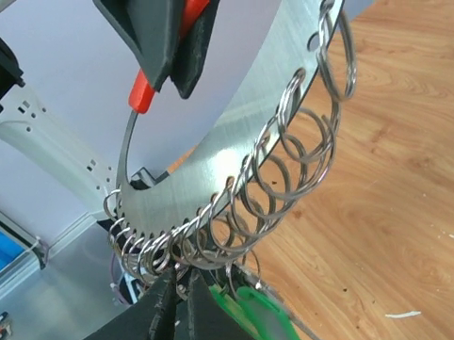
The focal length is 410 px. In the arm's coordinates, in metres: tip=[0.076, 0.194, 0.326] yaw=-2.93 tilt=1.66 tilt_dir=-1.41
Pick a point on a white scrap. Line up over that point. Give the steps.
White scrap: at (413, 313)
Spot straight below the gripper: (182, 277)
Error right in the picture ≈ 0.077 m
Error up in the picture ≈ 0.141 m (measured in the arm's xy plane; from this camera angle, the point appears below the landing spot)
Picture right, in the arm's axes = (cos(yaw), sin(yaw)) = (cos(-2.93), sin(-2.93)) = (-0.978, -0.210)
Picture up, in the arm's axes = (-sin(yaw), cos(yaw)) = (0.210, -0.978)
Move = error right · picture right + error up · picture up = 0.077 · (-0.978, -0.210) + 0.141 · (0.210, -0.978) = (-0.046, -0.154) m
New position = tip + move = (0.076, 0.194) + (-0.046, -0.154) = (0.030, 0.040) m
Length of the move = √((-0.046)² + (-0.154)²) = 0.161 m
Lined up before moving (within 0.02 m)? 0.161 ≥ 0.02, so no
